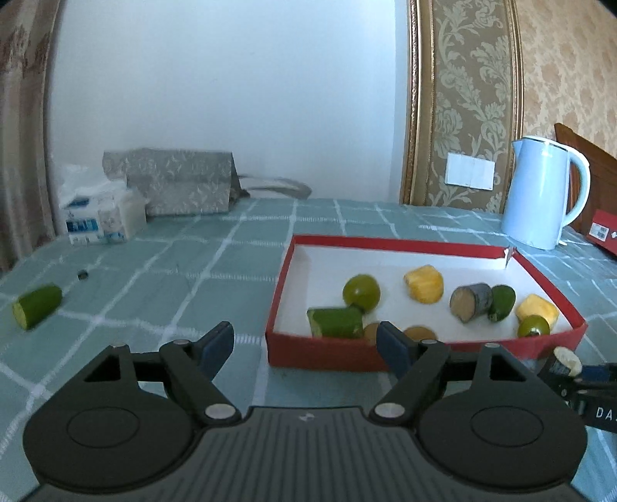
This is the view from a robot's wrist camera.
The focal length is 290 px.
### Estimate the camera's range to the red tray located at (401, 245).
a) 35 cm
b) 11 cm
c) 63 cm
d) 20 cm
a)

### If I'm looking through this camera, how far away is point (548, 329)?
a) 19 cm
b) 36 cm
a)

### Estimate the distance between the camera and point (149, 328).
a) 41 cm
b) 23 cm
b)

### What is the distance between the camera and point (190, 174)?
a) 107 cm
b) 51 cm
b)

### From where this photo was taken, how far away is point (296, 58)?
a) 67 cm
b) 44 cm
a)

### Which object, point (268, 55) or point (187, 405), has more distance to the camera?
a) point (268, 55)
b) point (187, 405)
a)

### How far from point (190, 174) is the red tray located at (401, 245)?
a) 60 cm
b) 130 cm
c) 88 cm
d) 40 cm
d)

